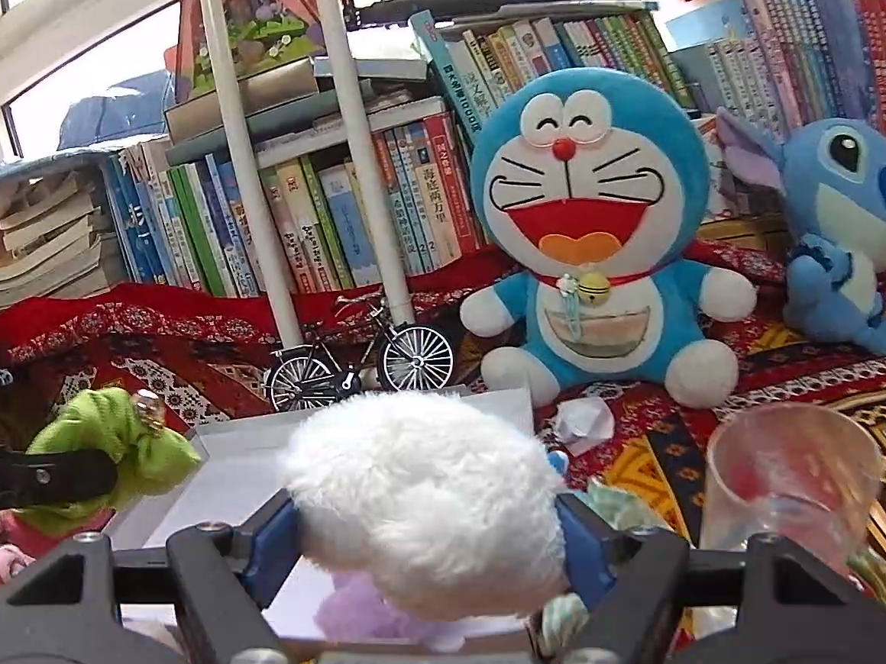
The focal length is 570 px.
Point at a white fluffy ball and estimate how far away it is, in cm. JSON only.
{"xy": [426, 503], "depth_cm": 12.7}
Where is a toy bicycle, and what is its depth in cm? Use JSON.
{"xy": [357, 362], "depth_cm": 51.9}
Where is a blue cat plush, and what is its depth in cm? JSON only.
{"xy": [594, 243], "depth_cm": 35.9}
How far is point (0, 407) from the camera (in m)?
0.458
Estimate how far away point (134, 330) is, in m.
0.519
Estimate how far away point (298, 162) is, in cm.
50.7
